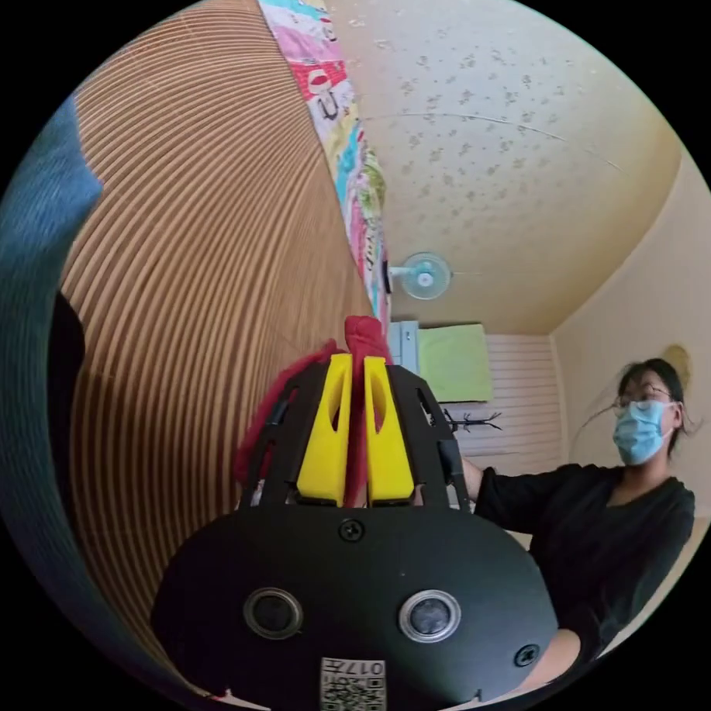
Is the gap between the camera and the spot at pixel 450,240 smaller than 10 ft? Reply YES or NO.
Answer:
YES
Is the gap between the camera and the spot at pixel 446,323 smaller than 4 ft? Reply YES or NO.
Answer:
NO
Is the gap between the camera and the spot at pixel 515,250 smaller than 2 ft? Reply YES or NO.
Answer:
NO
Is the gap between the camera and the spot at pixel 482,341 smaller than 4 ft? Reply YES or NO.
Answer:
NO
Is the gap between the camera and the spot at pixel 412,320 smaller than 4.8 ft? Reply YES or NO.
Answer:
NO
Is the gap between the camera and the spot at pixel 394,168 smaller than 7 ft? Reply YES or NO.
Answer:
YES
